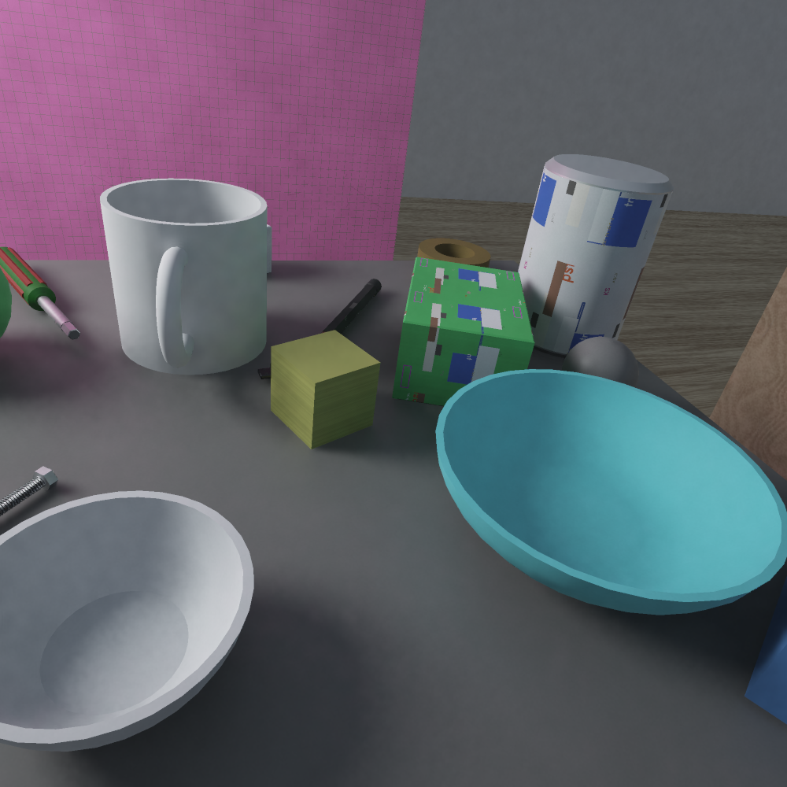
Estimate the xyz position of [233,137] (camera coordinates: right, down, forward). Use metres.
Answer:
(-0.191, -0.305, 0.697)

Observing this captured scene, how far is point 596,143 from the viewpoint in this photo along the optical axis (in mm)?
3668

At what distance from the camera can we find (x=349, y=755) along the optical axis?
0.526 ft

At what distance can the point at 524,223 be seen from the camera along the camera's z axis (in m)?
3.365

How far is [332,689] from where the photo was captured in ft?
0.574

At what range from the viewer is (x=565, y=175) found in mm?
325

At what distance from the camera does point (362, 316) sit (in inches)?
15.25

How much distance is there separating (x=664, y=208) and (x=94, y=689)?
345mm

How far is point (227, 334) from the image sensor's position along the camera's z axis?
30.2 centimetres

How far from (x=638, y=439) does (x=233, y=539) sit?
0.628 feet

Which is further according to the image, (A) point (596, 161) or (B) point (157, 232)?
(A) point (596, 161)

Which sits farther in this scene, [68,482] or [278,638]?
[68,482]

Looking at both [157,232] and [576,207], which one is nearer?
[157,232]

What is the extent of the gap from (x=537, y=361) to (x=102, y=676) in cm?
28.1

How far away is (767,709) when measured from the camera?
0.184m

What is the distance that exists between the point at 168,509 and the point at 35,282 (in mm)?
222

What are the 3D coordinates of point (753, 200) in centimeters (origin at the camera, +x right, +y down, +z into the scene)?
(260.5, -139.8, 423.9)
